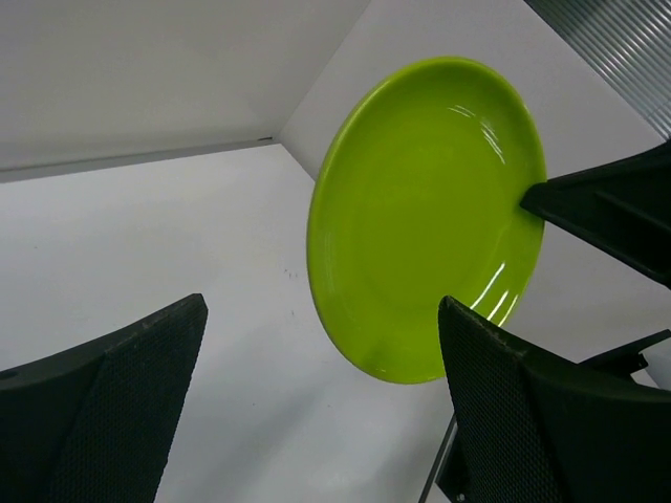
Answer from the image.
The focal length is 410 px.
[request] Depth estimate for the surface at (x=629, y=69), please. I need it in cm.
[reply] It's 214 centimeters away.
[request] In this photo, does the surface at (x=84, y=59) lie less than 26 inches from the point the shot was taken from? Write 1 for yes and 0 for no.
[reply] 1
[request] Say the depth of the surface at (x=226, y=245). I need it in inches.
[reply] 27 inches from the camera.
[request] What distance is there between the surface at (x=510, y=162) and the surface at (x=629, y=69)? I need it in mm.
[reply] Estimated: 2585 millimeters.
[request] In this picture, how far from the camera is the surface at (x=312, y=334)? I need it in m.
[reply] I'd estimate 0.69 meters.
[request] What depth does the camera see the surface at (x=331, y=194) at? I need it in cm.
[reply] 16 centimeters, roughly.
